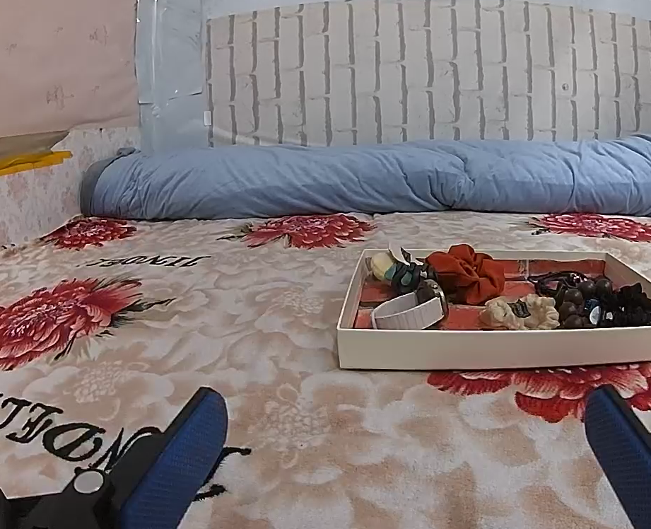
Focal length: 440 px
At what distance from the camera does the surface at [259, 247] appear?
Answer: Approx. 758 millimeters.
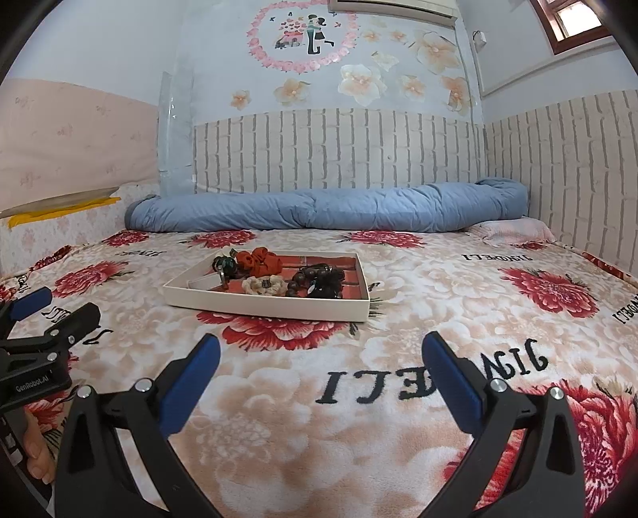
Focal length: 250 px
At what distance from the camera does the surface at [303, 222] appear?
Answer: Approx. 961 millimeters.
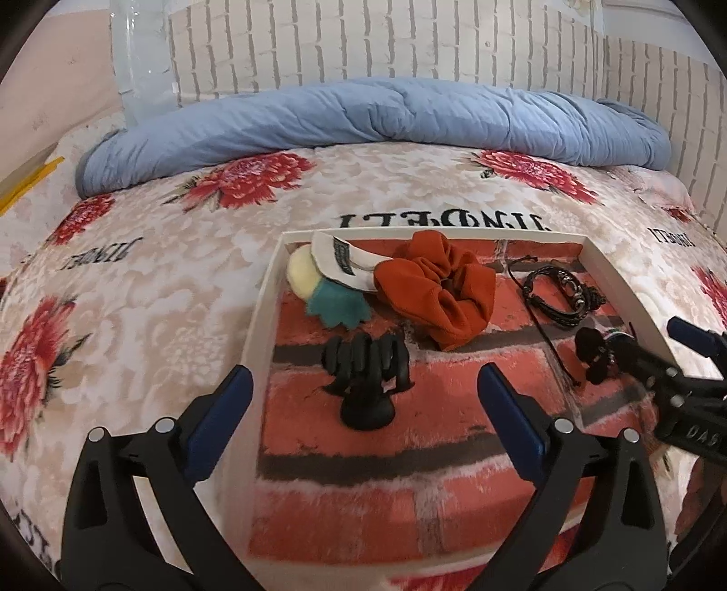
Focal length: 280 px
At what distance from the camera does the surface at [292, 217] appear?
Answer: Approx. 328 millimeters.
